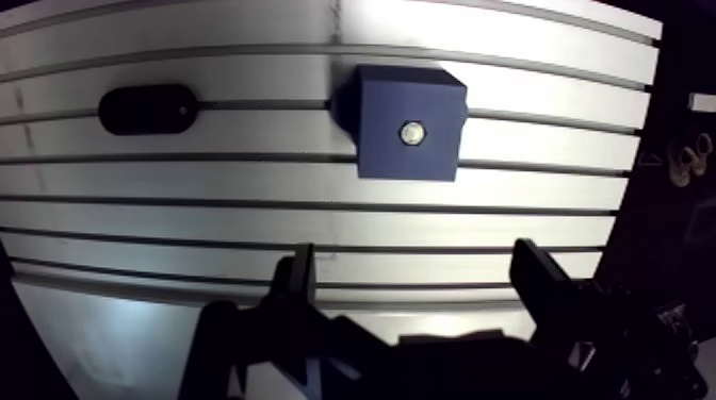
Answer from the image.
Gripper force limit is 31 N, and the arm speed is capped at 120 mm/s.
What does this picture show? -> A robot gripper faces a slotted metal surface that holds a blue block with a shiny bolt-like piece in it and a black oblong object.
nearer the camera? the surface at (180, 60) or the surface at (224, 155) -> The surface at (180, 60).
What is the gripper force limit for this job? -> The gripper force limit is 31 N.
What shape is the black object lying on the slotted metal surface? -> Oblong with rounded ends
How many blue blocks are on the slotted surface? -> One
